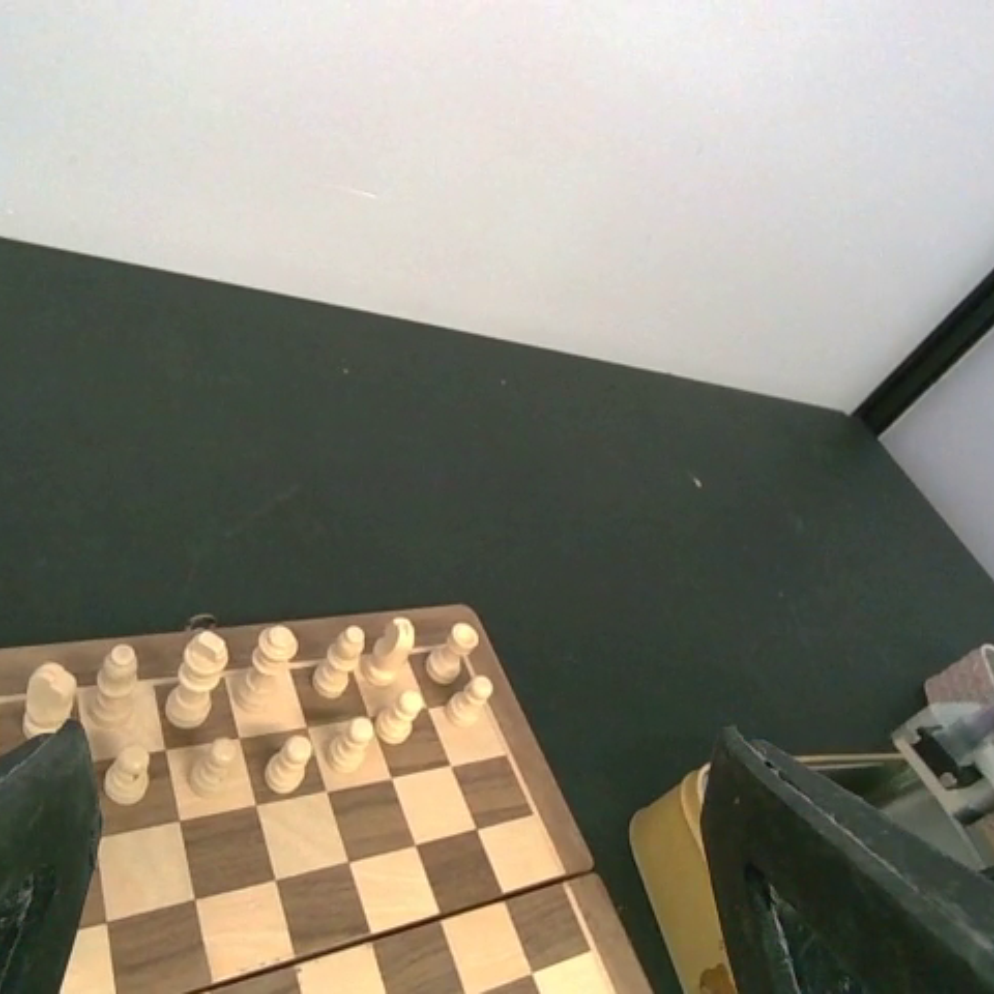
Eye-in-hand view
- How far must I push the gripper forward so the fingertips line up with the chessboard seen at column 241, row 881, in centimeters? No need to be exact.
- 14 cm from the fingertips.
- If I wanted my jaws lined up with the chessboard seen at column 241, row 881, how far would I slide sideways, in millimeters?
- Looks like 61 mm to the left.
